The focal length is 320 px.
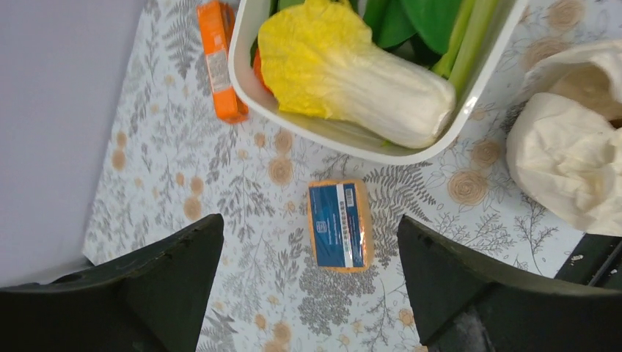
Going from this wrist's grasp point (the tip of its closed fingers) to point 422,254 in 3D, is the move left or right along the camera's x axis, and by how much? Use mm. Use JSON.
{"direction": "right", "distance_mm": 41}

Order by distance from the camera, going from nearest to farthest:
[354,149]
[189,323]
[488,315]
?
[488,315] → [189,323] → [354,149]

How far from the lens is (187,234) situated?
11.0 cm

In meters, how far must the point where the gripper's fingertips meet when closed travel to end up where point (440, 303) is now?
0.070

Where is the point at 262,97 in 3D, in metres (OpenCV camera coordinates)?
(-0.059, -0.097, 0.376)

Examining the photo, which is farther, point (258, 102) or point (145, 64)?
point (145, 64)

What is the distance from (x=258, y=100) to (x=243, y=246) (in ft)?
0.755

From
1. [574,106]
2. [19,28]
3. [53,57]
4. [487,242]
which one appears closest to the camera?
[574,106]

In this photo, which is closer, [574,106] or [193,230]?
[193,230]

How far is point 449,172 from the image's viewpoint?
13.89 inches

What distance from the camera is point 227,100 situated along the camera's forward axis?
1.434ft

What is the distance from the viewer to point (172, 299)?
95mm

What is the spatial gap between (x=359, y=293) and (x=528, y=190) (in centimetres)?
24.7

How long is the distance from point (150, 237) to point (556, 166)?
1.948 ft

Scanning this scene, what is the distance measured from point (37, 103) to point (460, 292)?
63.8 centimetres

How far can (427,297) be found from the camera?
107 millimetres

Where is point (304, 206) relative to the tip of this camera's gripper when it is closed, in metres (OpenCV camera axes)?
(-0.008, 0.018, 0.283)

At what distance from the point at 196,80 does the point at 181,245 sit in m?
0.458

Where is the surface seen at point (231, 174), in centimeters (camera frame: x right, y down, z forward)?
(-12.4, -0.8, 48.2)

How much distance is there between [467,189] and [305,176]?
0.199m

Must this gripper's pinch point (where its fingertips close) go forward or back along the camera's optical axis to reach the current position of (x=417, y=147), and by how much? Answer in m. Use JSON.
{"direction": "forward", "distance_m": 0.146}

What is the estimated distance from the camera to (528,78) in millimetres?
235

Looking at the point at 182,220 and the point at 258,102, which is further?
the point at 182,220

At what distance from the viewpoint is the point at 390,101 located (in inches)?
11.05

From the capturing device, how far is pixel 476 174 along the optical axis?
0.342 meters

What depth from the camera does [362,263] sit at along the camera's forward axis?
14.52 inches

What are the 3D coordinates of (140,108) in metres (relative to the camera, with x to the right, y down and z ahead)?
(-0.306, -0.127, 0.557)
